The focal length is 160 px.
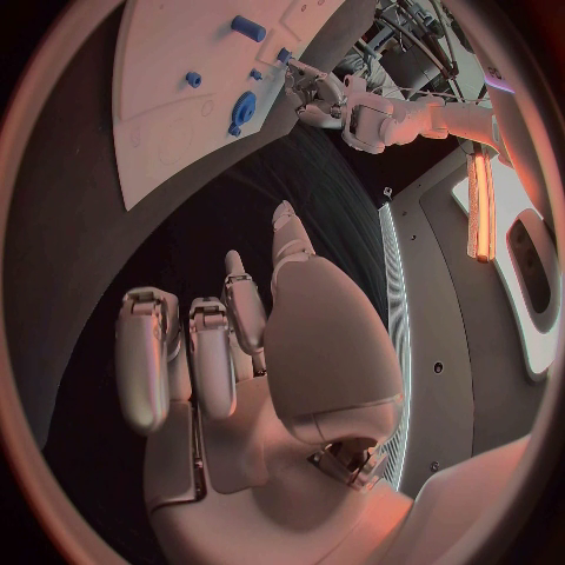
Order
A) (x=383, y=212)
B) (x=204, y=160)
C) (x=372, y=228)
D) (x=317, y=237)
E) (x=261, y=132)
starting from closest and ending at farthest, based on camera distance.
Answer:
1. (x=204, y=160)
2. (x=261, y=132)
3. (x=317, y=237)
4. (x=372, y=228)
5. (x=383, y=212)

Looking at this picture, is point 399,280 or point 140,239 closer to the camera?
point 140,239

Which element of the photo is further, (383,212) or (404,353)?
(383,212)

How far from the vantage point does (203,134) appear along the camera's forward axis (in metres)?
0.20

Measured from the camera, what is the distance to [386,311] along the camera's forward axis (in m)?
1.42

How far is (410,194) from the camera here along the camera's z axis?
6.624 ft

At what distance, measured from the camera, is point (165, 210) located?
0.25 m

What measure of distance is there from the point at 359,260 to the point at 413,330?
2.519 ft

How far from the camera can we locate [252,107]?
23.1 centimetres

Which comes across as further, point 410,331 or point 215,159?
point 410,331

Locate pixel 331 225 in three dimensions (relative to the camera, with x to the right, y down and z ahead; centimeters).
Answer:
(41.2, -35.4, 115.1)

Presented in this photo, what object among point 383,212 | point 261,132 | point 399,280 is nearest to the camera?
point 261,132

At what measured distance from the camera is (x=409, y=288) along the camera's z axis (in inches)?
54.77

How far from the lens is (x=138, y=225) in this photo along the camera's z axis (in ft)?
0.63

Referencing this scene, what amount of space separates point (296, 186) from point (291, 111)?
0.54 m

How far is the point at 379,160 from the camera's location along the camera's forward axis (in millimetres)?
2159

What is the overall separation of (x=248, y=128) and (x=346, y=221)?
1.28 metres

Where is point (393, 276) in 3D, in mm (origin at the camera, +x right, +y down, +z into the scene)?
(1405, -64, 1621)

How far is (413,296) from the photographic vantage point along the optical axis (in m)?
1.30

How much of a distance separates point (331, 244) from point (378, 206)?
98.33 inches

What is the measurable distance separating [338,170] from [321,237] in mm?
1323

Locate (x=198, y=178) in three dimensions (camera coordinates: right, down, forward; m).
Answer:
(-0.172, -0.181, 0.288)

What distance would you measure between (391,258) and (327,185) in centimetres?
122.6
